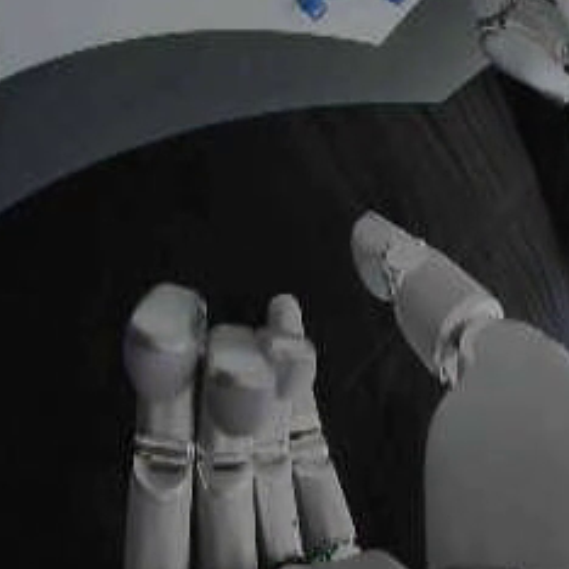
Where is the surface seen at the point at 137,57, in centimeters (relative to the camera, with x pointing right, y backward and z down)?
(-11.3, -22.1, -13.6)

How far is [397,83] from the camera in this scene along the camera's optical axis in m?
0.555

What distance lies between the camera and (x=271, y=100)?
0.400 metres

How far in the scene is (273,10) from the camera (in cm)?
25.5

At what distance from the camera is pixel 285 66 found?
34.8 centimetres

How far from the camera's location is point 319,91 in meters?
0.443

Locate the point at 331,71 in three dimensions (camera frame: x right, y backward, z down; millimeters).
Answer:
(52, -409, -227)

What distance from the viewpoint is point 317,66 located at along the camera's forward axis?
382mm

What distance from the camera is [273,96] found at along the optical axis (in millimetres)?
392

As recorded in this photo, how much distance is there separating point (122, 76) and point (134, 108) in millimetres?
39

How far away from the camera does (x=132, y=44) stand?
0.208m

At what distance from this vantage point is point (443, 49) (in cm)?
49.5

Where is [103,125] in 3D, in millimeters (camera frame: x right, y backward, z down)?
(-154, -254, -110)
